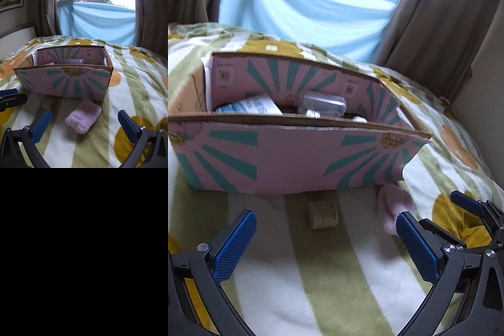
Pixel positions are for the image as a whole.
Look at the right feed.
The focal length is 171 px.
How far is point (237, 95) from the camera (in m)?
0.24
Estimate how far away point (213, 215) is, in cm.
14.8
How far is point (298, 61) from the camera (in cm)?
23.5
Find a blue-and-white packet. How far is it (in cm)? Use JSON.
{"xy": [249, 107], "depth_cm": 21.3}
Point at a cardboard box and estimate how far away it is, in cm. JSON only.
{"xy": [288, 158], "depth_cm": 15.5}
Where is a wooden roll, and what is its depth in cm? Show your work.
Pixel: (322, 216)
Edges: (307, 216), (338, 212)
Size in the image = sqrt((338 - 307)^2 + (216 - 212)^2) = 31 px
Actual size: about 3.4 cm
Distance from the camera = focal length * actual size / size in the image = 171 * 3.4 / 31 = 18.8 cm
